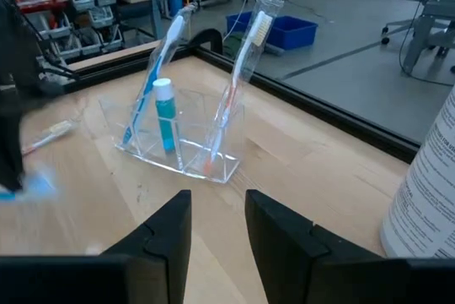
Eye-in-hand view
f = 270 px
Centering the claw on the white cap near 161,84 means moving it 48 mm to the left and 19 mm up.
